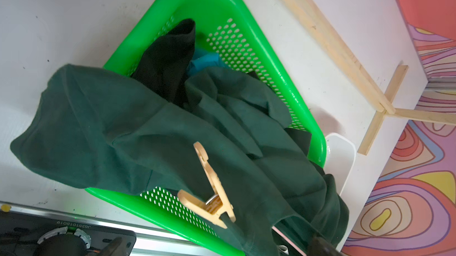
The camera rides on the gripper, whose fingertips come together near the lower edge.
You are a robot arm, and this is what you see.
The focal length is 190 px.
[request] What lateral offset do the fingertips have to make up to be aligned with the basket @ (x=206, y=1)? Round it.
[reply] 1 cm to the left
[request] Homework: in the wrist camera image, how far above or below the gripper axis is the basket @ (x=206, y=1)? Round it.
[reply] 13 cm up
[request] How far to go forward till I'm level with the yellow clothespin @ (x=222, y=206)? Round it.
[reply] 4 cm
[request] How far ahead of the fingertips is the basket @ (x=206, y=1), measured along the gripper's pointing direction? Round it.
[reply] 20 cm
